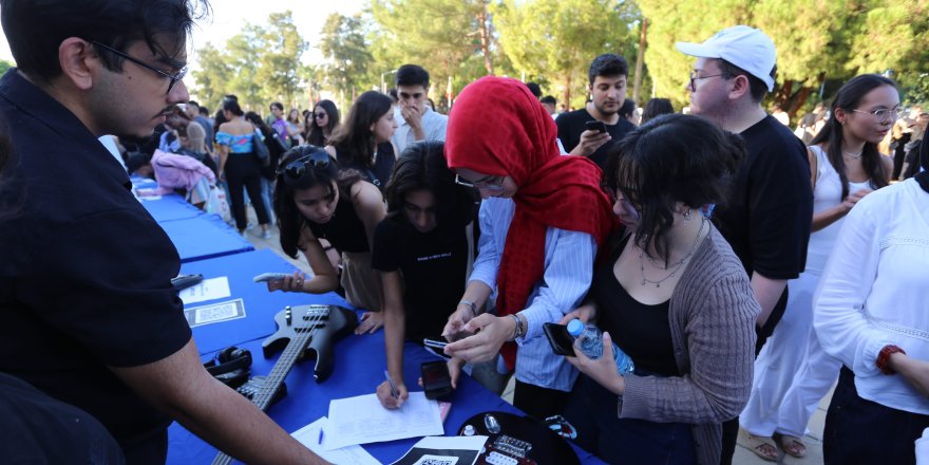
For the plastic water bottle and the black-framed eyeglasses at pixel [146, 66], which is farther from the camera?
That's the plastic water bottle.
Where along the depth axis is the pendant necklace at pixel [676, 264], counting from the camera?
It's roughly 98.6 cm from the lens.
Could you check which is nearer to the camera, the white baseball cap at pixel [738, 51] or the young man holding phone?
The white baseball cap.
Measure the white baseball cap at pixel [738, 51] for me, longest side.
Around 25.8 cm, longest side.
